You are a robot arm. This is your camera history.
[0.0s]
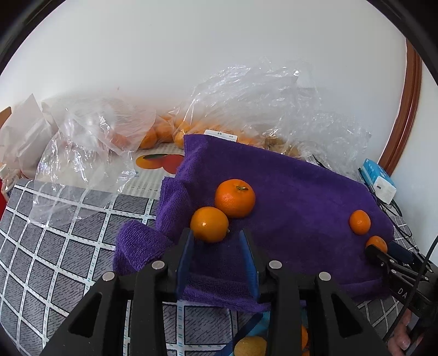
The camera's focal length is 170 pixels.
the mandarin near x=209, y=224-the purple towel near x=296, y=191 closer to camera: The mandarin.
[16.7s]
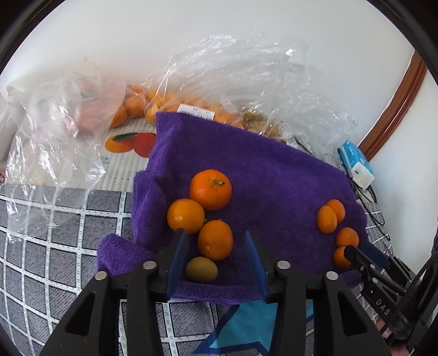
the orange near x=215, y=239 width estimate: 0.03 metres.
